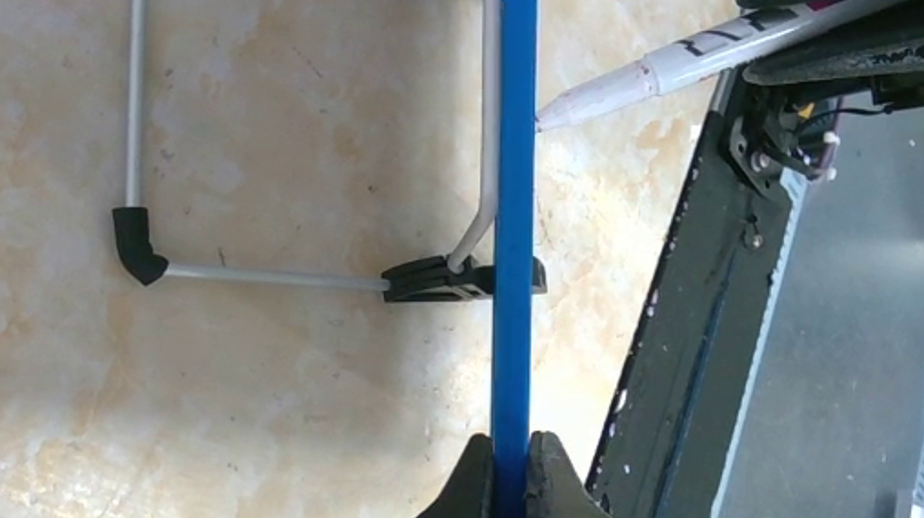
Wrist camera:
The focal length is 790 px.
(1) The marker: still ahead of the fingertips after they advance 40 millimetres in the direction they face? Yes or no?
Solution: Yes
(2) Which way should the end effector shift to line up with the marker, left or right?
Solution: Right
